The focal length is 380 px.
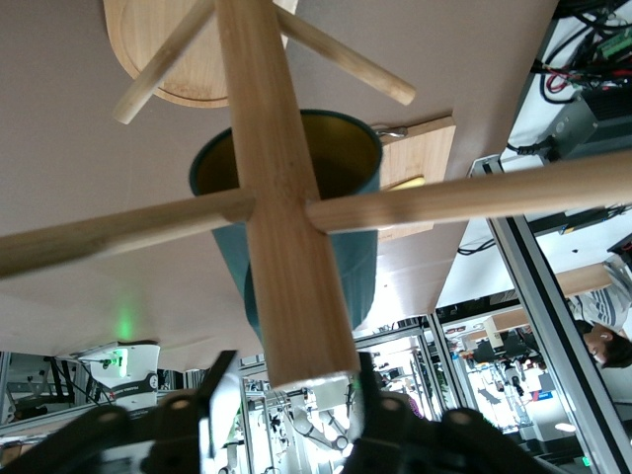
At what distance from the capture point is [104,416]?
4.18 inches

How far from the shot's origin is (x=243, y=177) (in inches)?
4.56

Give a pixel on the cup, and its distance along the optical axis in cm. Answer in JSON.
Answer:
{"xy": [351, 262], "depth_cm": 15.3}

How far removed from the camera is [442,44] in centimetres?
37.7

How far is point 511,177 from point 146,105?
37.3cm

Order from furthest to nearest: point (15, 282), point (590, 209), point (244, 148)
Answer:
1. point (590, 209)
2. point (15, 282)
3. point (244, 148)

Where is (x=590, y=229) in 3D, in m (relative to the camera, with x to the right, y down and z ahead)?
(0.781, -0.034, 1.094)

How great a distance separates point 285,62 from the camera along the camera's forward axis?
0.136m

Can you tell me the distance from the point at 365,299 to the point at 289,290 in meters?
0.087

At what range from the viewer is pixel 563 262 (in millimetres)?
1423

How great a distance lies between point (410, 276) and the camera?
1.127 meters

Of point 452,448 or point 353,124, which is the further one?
point 353,124

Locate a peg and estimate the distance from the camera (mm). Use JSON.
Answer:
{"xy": [465, 197], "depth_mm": 83}

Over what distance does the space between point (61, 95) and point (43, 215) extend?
220 millimetres

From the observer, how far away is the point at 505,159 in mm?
628

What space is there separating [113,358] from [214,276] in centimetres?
57.4

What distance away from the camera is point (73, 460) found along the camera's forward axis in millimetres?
91

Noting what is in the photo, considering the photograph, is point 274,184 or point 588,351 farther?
point 588,351

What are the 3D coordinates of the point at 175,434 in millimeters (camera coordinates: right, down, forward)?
(-37, 49, 97)
